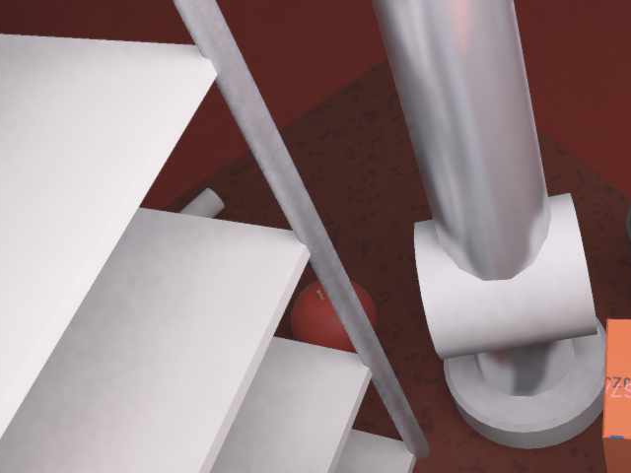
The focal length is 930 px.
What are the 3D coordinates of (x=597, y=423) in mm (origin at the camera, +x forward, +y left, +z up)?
(657, -201, -133)

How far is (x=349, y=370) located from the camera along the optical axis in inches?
22.91

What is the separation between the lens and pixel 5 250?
35.0 cm

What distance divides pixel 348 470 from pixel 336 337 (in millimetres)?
99

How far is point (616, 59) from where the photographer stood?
1717 mm

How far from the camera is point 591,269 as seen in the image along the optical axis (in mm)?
734

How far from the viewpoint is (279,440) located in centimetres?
56.7

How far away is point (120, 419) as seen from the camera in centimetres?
45.0

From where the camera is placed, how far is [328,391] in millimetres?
577

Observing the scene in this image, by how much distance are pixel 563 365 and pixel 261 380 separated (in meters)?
0.209

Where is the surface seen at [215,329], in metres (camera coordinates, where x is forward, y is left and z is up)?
(0.466, 0.050, -0.046)

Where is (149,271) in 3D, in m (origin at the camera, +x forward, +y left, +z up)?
(0.503, 0.089, -0.019)

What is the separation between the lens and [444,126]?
1.590ft

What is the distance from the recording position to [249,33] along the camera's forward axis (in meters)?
2.094

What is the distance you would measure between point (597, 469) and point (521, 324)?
0.151m
